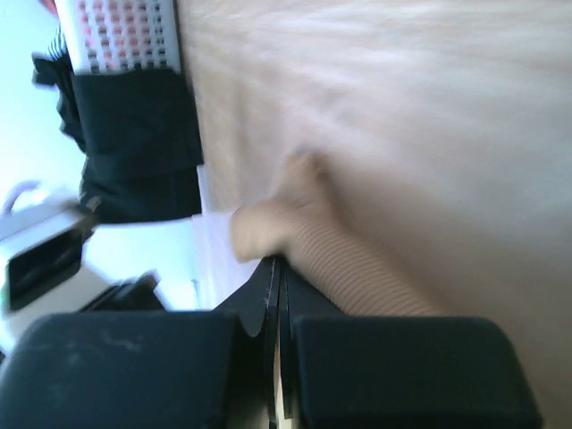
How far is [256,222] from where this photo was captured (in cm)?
13.2

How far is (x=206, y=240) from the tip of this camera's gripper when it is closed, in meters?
0.36

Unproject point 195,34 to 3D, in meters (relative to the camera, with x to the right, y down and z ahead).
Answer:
(-0.080, -0.155, 0.300)

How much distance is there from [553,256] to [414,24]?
5.7cm

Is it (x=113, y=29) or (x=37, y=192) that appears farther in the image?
(x=113, y=29)

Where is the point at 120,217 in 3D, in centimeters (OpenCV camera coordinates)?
(-19.2, 0.4, 40.1)

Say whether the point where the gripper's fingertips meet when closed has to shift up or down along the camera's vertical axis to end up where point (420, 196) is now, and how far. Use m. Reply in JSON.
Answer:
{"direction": "up", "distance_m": 0.023}

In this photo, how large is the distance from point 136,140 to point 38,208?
0.703 ft

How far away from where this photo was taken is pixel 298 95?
0.460ft

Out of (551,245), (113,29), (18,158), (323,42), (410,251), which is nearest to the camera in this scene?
(551,245)

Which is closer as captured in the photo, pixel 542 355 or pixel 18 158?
pixel 542 355

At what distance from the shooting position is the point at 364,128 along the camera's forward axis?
105 millimetres

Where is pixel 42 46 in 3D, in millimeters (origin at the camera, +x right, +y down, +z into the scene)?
(-362, -248, 512)

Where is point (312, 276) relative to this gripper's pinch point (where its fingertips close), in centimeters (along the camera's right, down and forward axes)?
(1.0, 0.1, -4.5)

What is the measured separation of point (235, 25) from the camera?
197mm

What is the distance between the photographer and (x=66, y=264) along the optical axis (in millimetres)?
187

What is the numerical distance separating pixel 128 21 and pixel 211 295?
39.1 centimetres

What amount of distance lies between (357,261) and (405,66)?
2.06 inches

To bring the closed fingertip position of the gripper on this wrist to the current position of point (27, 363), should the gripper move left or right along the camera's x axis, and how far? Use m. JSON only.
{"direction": "left", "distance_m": 0.021}

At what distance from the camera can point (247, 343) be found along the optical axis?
0.151 feet

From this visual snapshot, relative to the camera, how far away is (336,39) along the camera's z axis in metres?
0.11

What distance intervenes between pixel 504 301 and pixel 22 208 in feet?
0.65

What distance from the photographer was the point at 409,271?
9.8 centimetres

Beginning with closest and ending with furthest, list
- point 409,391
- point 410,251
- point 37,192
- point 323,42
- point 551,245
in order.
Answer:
point 409,391, point 551,245, point 410,251, point 323,42, point 37,192

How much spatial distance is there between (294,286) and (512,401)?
0.07 meters

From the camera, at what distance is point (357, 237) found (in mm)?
114

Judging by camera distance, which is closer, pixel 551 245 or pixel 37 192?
pixel 551 245
